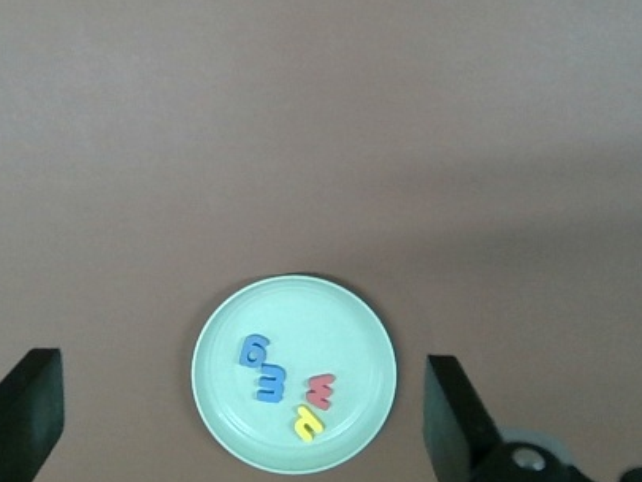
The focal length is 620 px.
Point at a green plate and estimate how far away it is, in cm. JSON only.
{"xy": [290, 332], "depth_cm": 61.7}
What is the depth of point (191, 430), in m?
0.625
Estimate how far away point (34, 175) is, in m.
0.613
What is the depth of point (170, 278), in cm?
61.8
